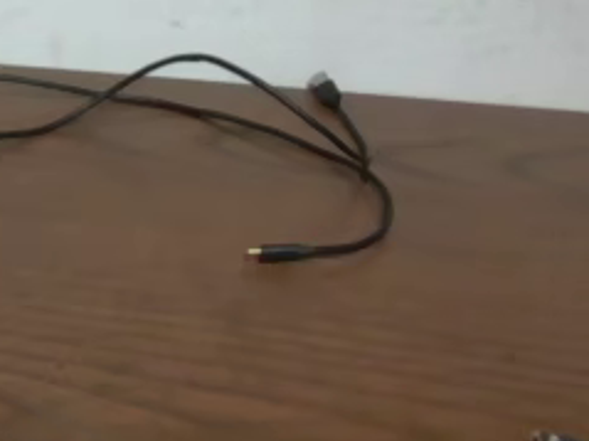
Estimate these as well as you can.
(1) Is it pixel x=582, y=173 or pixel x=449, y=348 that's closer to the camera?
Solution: Pixel x=449, y=348
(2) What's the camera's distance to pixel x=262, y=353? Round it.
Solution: 14 inches
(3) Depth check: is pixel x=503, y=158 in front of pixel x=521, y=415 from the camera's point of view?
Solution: Nope
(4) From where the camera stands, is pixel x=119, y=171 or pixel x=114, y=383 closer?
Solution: Pixel x=114, y=383
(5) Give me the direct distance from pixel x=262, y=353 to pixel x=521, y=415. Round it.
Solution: 4 inches
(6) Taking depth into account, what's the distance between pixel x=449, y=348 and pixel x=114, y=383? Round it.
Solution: 6 inches
